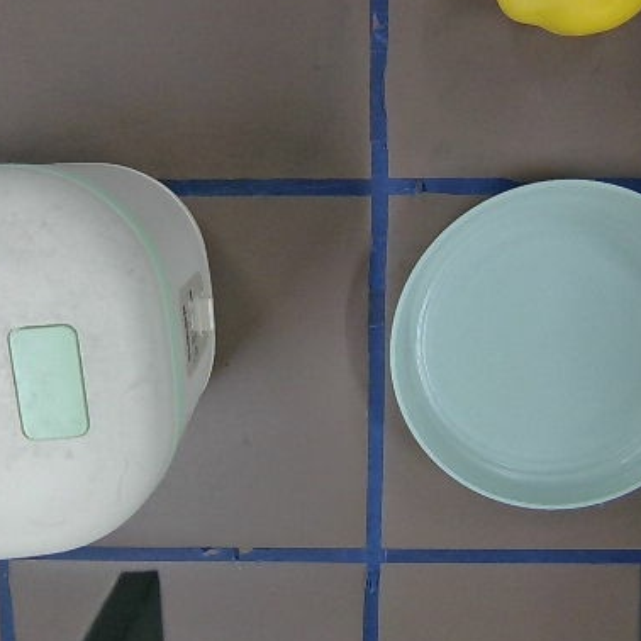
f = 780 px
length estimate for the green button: 4 cm.
